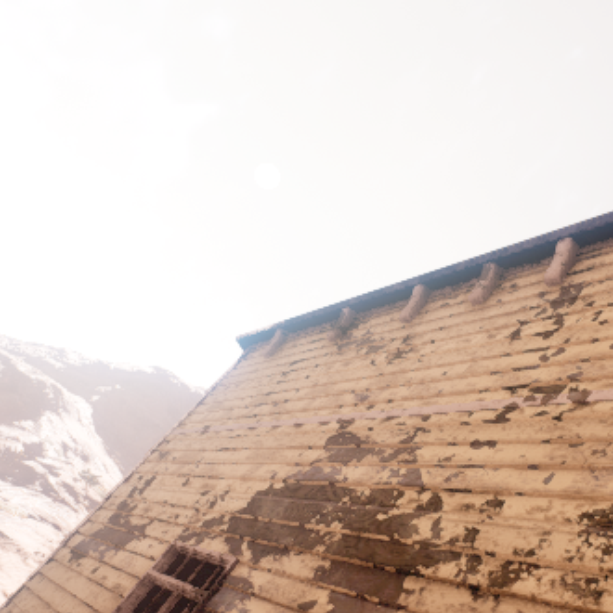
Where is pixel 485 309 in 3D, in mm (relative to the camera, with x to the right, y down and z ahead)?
(1813, 39, 5763)

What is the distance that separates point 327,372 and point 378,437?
218 cm

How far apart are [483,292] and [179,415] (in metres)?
46.5

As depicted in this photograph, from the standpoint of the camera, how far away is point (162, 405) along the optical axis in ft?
161

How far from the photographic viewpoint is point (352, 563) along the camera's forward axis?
12.8ft

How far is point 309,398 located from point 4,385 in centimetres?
3104

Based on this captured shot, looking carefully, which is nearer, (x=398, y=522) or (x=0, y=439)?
(x=398, y=522)

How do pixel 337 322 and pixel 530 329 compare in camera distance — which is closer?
pixel 530 329

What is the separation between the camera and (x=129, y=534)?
23.7 ft

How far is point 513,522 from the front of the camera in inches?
125

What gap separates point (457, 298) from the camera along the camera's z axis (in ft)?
21.2

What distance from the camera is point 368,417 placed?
5.50m

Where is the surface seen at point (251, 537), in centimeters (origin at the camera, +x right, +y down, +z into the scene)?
(-45, 203, 511)

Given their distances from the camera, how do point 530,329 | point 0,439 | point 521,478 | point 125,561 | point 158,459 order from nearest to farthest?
point 521,478, point 530,329, point 125,561, point 158,459, point 0,439

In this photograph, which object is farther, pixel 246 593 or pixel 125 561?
pixel 125 561

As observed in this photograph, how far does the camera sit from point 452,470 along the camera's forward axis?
157 inches

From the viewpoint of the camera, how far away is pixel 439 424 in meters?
4.58

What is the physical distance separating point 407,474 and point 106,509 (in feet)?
18.9

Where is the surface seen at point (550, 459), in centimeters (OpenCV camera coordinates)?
(151, 94, 339)

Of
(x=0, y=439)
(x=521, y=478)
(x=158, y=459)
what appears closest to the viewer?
(x=521, y=478)

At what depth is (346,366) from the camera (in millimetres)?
6961

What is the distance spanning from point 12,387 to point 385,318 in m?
31.2

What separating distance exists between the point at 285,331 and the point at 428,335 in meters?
3.86
